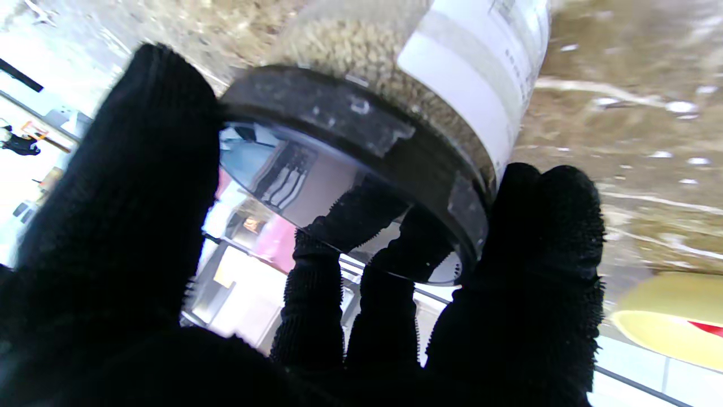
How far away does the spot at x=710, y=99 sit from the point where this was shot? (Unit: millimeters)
103mm
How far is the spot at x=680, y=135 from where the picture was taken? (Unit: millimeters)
119mm
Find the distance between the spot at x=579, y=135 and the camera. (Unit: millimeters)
140mm
